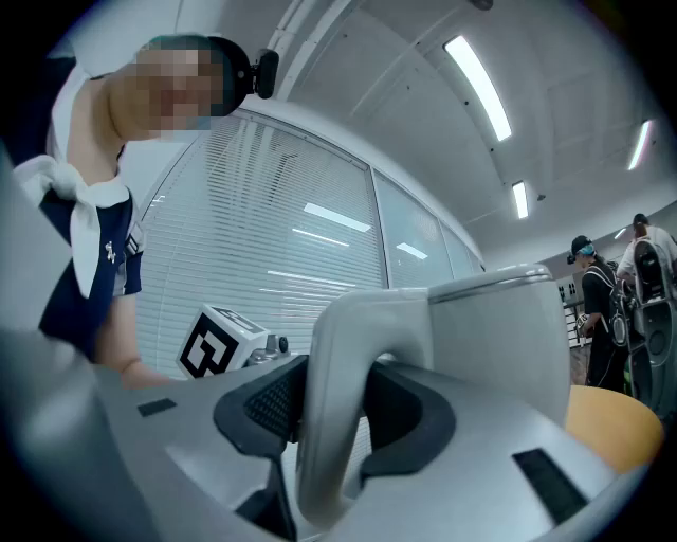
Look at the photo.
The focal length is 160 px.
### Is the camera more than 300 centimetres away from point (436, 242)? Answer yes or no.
No.

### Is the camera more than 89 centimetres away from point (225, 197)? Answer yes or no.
No.

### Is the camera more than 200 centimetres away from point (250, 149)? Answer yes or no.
No.

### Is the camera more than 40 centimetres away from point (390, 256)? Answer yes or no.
Yes.

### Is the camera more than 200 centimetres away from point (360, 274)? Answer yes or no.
No.

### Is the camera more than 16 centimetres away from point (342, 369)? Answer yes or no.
No.

